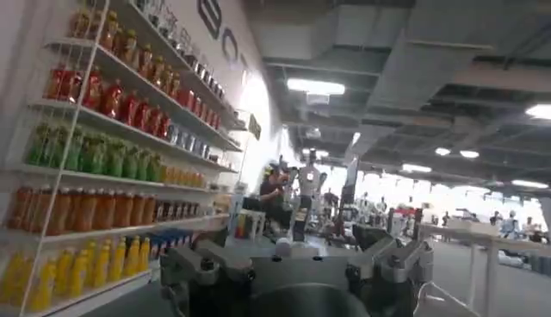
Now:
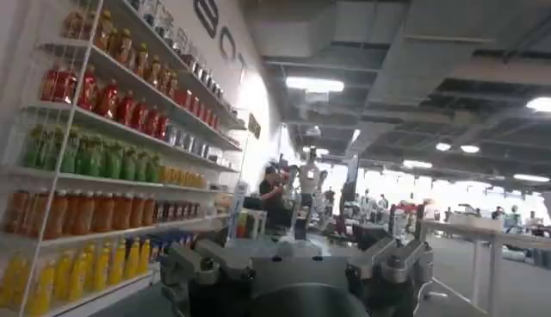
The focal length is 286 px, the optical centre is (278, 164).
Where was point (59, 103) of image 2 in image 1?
[64, 102]
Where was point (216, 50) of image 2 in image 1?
[219, 51]
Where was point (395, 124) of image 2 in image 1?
[395, 128]
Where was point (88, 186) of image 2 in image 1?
[90, 184]
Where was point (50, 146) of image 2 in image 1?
[54, 144]
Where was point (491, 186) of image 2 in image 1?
[489, 191]
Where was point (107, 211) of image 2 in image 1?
[108, 209]
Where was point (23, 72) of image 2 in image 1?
[30, 71]
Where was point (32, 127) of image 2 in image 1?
[37, 124]
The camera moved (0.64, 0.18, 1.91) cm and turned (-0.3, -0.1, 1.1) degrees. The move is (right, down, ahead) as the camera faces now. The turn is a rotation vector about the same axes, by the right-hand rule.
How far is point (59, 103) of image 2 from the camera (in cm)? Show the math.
Match in image 1: (64, 102)
Lens distortion: small
With the camera's turn undone = (64, 102) rotated by (0.3, 0.1, -1.1) degrees = (63, 105)
Disparity in x = 63 − 59 = 4 px, too small to triangulate
Depth by eye ≈ 128.7 cm
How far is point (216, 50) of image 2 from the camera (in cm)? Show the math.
Match in image 1: (219, 51)
Lens distortion: small
With the camera's turn undone = (219, 51) rotated by (0.3, 0.1, -1.1) degrees = (217, 50)
Disparity in x = 217 − 216 = 1 px, too small to triangulate
Depth by eye ≈ 357.2 cm
